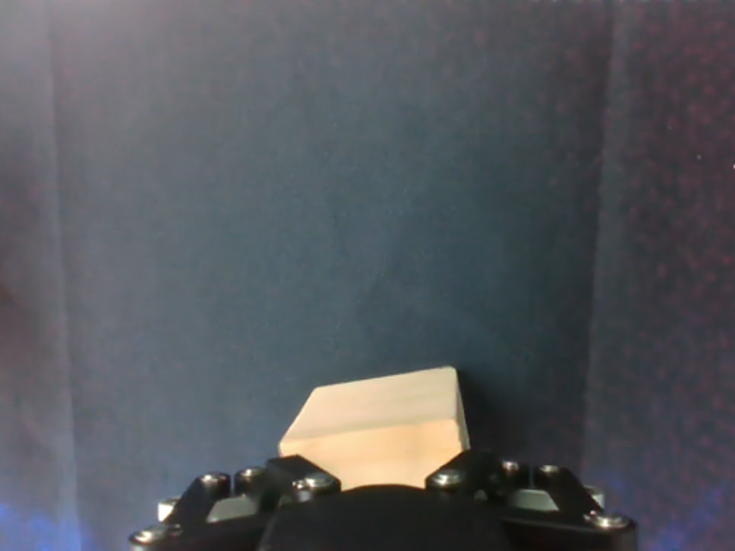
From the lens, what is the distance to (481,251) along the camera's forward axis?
10.78 inches

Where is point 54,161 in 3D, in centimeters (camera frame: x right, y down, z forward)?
(-12.8, -4.7, 28.9)

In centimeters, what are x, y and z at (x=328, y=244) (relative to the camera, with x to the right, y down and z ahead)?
(-1.6, -1.3, 28.1)

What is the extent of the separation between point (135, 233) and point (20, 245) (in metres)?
0.050

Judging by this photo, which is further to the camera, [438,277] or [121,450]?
[121,450]

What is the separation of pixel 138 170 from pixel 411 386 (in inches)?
5.68

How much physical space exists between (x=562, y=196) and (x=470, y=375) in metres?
0.081

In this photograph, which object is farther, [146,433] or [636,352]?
[146,433]

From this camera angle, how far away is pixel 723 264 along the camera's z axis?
0.263 metres

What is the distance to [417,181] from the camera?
0.272 metres

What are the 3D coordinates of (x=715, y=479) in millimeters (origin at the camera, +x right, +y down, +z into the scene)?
(142, 83, 278)

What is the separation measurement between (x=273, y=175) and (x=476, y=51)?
9.3 cm

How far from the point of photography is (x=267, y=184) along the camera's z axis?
0.280 metres

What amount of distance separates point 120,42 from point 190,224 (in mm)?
76

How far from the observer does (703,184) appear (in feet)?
0.849

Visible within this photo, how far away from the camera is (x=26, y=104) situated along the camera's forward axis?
28.7 centimetres

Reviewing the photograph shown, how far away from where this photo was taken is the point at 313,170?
277mm

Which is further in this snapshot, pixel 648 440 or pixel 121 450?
pixel 121 450

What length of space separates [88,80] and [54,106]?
0.018 m

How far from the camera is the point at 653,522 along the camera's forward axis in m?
0.284

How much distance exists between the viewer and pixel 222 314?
29.2 centimetres
